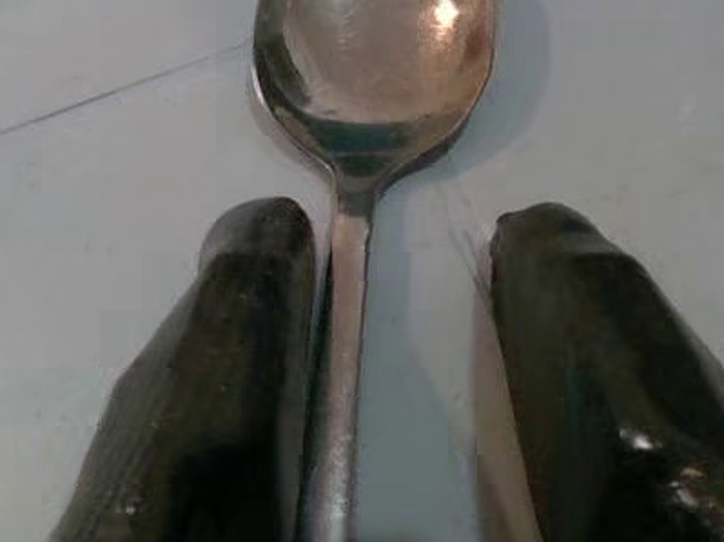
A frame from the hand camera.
Q1. Please report the distance between the lens and pixel (461, 450).
A1. About 87 mm

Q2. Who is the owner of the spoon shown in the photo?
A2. The photo cannot show this.

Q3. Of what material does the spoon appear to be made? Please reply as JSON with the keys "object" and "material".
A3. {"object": "spoon", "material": "metal"}

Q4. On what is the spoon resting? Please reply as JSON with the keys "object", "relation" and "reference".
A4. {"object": "spoon", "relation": "on", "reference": "pale flat surface"}

